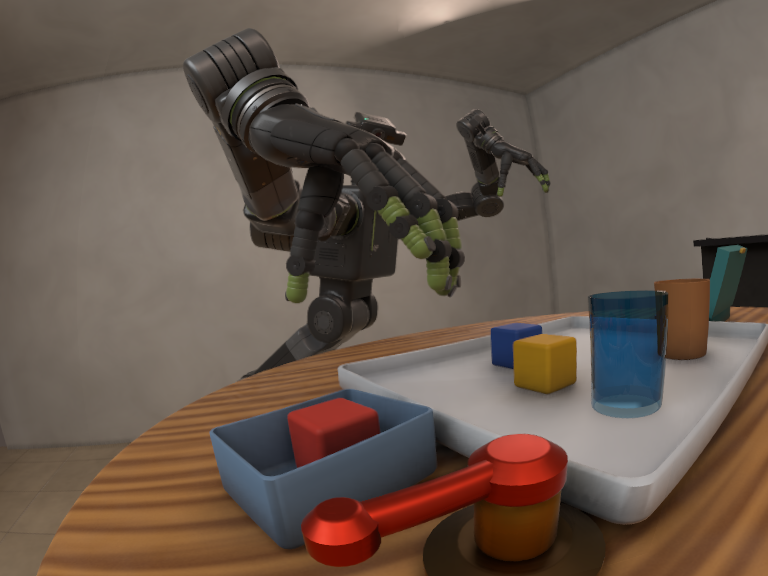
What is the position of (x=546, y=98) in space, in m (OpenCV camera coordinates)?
(1.394, -1.625, 2.890)

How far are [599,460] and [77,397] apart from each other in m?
2.63

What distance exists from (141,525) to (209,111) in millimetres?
322

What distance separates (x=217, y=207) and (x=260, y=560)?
2.30 m

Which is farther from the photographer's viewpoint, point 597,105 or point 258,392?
point 597,105

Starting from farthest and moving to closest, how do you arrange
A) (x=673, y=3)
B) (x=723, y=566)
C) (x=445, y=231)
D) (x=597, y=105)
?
1. (x=597, y=105)
2. (x=673, y=3)
3. (x=445, y=231)
4. (x=723, y=566)

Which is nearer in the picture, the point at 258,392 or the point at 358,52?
the point at 258,392

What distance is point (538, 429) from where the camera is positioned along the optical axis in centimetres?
26.9

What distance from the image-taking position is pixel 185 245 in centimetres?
210.1

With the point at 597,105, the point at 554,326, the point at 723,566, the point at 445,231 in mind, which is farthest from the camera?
the point at 597,105

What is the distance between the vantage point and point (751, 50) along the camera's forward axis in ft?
4.01

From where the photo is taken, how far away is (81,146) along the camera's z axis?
1811 millimetres

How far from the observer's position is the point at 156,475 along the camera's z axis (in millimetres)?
262

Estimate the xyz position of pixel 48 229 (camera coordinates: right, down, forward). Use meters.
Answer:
(-2.038, -0.355, 1.746)

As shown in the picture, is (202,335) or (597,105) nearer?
(202,335)

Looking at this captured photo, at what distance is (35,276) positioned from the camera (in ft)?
5.62

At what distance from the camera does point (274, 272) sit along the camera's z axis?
90.91 inches

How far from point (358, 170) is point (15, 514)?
207.4 centimetres

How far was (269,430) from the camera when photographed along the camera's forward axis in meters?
0.28

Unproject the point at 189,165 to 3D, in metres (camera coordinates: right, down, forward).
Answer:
(-1.181, -0.744, 2.097)

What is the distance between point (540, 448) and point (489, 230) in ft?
9.55

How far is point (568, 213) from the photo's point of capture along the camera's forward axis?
291.6 cm

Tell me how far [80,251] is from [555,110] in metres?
3.62
